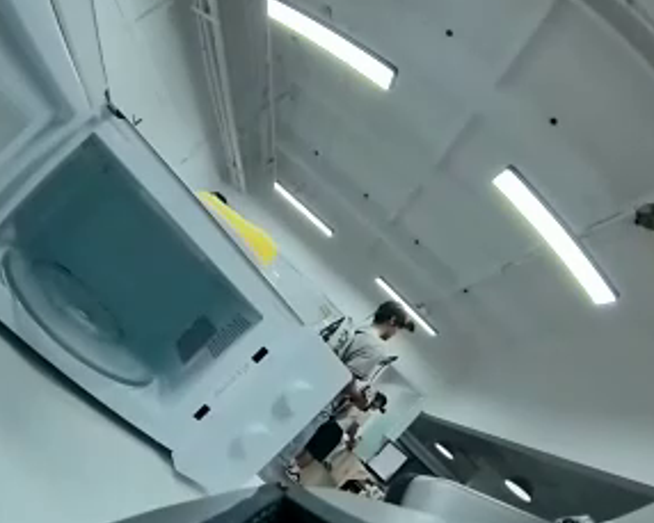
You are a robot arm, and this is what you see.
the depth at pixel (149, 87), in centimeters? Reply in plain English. From the lens, pixel (149, 87) is about 324.9 centimeters away.
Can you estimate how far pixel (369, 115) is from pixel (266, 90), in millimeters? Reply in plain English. The actual distance between pixel (266, 90) and pixel (369, 115) is close to 1314 millimeters.
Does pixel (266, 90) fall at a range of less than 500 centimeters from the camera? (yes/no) yes
